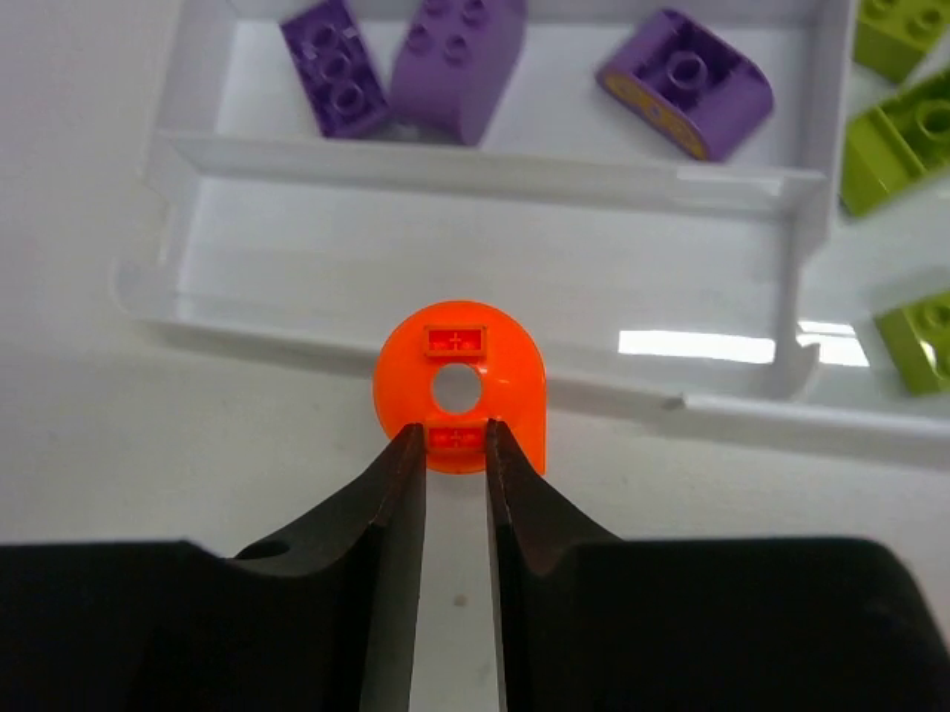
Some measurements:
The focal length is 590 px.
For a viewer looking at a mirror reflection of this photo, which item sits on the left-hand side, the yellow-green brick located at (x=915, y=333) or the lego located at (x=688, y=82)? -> the yellow-green brick
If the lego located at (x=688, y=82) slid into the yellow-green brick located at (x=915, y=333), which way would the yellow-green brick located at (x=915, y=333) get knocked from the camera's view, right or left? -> right
